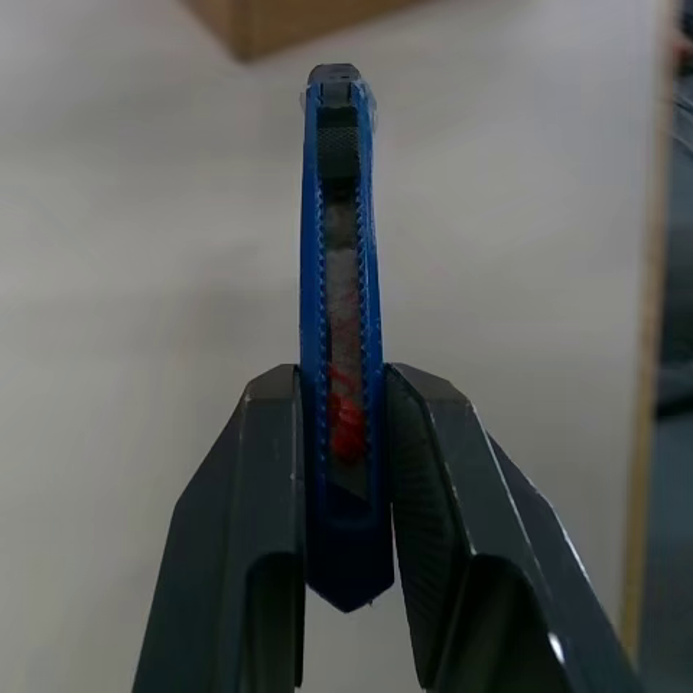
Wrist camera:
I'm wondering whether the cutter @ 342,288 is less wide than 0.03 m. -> yes
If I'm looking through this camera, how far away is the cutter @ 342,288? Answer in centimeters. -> 9.9 cm
